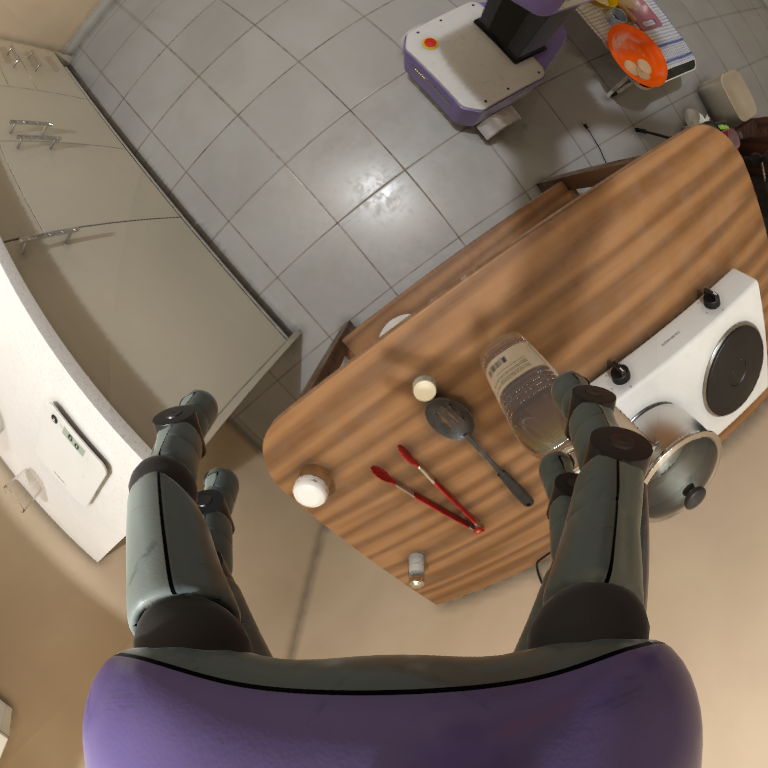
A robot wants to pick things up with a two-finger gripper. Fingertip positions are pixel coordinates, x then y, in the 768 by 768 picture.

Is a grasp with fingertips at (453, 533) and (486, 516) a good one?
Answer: No

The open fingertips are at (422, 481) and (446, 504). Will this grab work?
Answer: No

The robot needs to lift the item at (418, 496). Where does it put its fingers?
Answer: [[426, 508], [460, 486]]

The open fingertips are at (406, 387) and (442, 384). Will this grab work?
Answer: Yes

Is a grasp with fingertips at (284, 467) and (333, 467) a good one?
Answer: No

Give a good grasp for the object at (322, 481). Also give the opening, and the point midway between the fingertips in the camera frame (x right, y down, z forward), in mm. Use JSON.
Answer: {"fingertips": [[291, 477], [334, 492]], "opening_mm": 82, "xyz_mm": [-128, 182, 603]}

